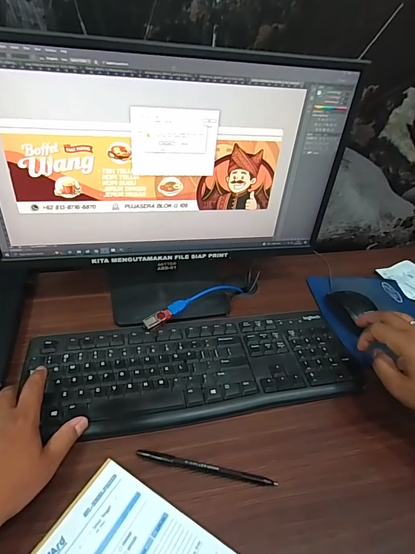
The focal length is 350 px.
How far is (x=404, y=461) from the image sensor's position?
410mm

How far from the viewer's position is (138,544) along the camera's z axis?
317mm

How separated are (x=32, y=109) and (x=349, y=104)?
15.87 inches

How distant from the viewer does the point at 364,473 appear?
0.395 m

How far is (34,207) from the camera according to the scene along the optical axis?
454 mm

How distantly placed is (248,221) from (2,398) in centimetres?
41.4

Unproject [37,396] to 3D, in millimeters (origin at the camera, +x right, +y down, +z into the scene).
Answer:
(-182, 127, 368)

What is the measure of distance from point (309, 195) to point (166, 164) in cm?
23.2

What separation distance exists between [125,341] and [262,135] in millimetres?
340

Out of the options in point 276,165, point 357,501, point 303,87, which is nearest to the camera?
point 357,501

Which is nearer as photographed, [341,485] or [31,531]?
[31,531]

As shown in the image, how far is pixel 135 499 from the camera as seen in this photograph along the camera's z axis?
1.130 feet

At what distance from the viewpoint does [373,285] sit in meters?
0.655

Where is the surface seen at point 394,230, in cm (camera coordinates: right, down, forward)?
(43.6, -10.8, 80.6)

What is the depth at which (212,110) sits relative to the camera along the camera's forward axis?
0.431m

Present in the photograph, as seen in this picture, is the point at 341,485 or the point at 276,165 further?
the point at 276,165

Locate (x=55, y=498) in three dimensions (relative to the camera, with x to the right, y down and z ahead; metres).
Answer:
(-0.149, 0.218, 0.342)

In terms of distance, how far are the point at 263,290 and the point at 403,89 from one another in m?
0.425

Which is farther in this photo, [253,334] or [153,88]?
[253,334]

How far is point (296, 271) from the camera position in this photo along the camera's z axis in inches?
26.77

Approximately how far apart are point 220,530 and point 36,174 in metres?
0.444

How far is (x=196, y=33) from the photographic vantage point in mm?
474

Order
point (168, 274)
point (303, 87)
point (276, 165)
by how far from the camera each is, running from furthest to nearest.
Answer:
point (168, 274) > point (276, 165) > point (303, 87)
